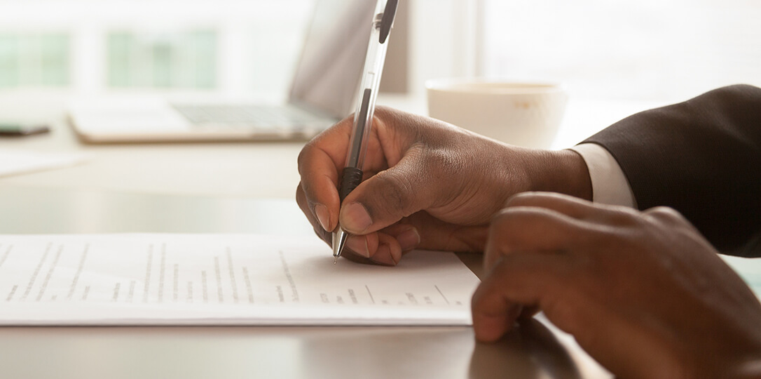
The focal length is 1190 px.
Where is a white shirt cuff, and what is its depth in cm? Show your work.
Position in the image: (605, 176)
Opposite edges: (584, 143), (633, 208)
Size in pixels = √((633 - 584)² + (208 - 143)²) = 81 px
Actual size ≈ 4.7 cm
Distance = focal length · actual size / size in pixels = 1190 · 4.7 / 81 = 69.0 cm
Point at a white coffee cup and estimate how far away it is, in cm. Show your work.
Position in the image: (500, 108)
Opposite edges: (428, 97), (560, 117)
Size in pixels = √((560 - 428)² + (117 - 97)²) = 134 px
Actual size ≈ 9.5 cm
Distance = focal length · actual size / size in pixels = 1190 · 9.5 / 134 = 84.4 cm
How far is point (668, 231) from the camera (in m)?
0.50
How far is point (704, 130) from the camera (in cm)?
69.9
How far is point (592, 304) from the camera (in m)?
0.50
